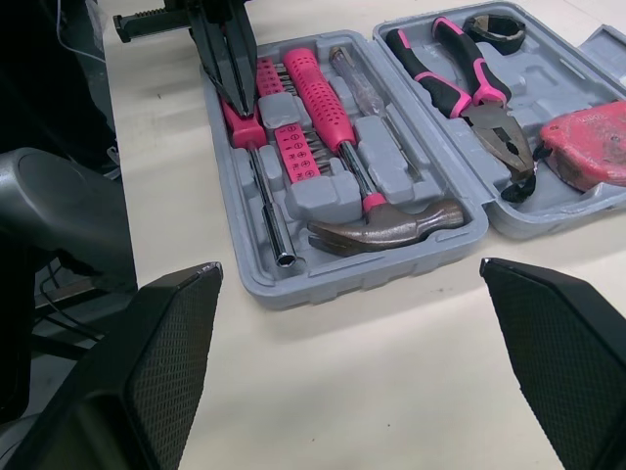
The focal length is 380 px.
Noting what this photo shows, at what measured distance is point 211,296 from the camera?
3.74 inches

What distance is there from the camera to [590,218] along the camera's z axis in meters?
0.203

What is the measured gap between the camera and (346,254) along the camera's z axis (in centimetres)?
19.3

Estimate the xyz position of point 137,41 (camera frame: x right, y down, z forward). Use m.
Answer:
(-0.157, -0.169, 0.335)

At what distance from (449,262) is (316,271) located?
6.8 cm

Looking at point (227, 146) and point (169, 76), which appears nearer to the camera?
point (227, 146)

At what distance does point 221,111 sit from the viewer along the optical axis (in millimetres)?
245

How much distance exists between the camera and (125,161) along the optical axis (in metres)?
0.245

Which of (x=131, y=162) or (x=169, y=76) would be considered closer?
(x=131, y=162)

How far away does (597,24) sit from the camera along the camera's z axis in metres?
0.334

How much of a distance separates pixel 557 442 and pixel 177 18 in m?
0.288

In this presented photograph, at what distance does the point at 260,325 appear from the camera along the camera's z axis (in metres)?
0.176

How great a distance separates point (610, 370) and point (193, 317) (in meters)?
0.075

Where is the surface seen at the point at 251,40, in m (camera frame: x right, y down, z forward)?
(-0.039, -0.117, 0.230)

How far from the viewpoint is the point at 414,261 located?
181 mm

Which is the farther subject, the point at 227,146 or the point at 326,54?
the point at 326,54

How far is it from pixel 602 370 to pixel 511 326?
2.8cm

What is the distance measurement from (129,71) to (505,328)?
0.327m

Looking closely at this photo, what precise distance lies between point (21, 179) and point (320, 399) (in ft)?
1.022

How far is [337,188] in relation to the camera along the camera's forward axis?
21.1 centimetres

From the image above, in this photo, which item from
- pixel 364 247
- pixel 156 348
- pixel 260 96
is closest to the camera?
pixel 156 348

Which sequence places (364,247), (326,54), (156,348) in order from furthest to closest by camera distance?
(326,54) → (364,247) → (156,348)

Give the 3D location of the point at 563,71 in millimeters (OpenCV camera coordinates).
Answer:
(173, -115, 270)
